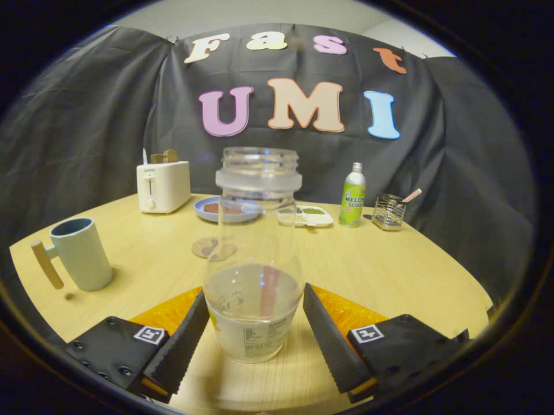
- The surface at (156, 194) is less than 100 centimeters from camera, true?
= yes
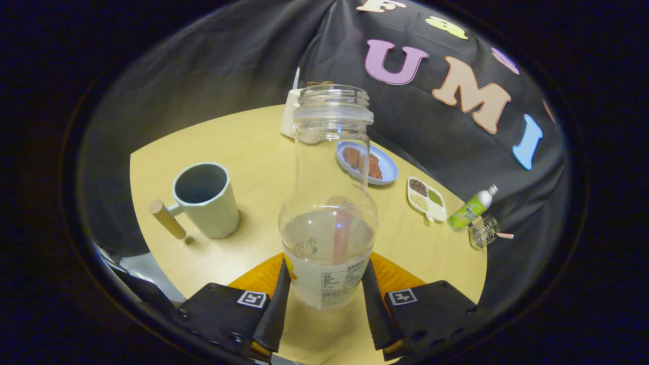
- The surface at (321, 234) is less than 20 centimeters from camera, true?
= yes
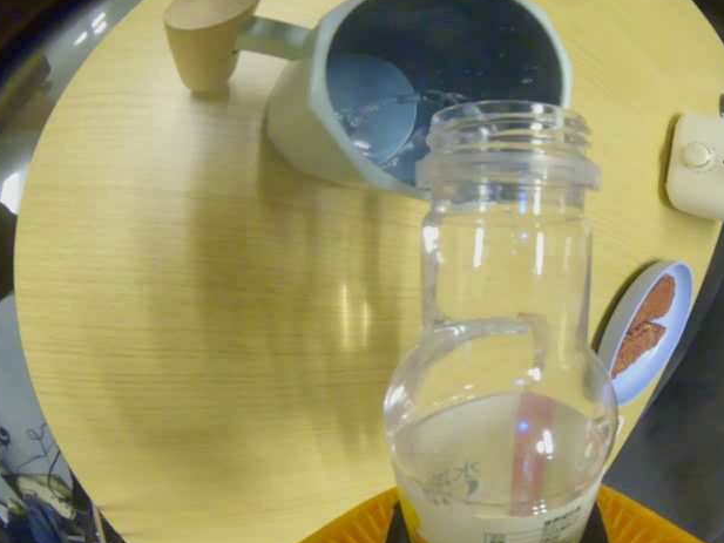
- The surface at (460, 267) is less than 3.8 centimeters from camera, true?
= no
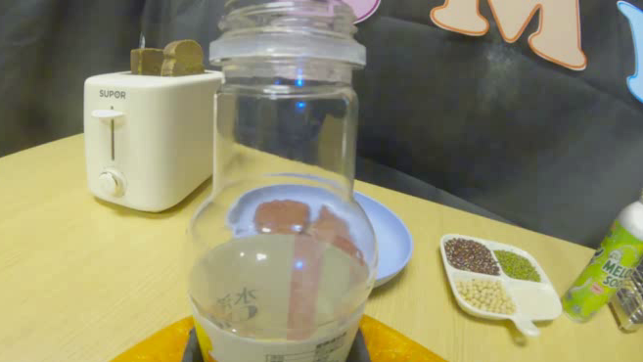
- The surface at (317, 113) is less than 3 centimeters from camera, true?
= no
